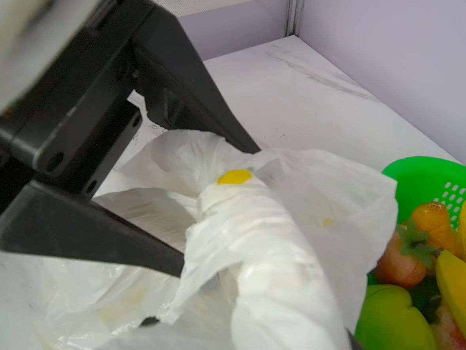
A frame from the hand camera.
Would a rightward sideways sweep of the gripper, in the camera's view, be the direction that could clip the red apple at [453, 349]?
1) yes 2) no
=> 1) yes
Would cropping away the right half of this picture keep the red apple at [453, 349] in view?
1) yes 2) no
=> 2) no
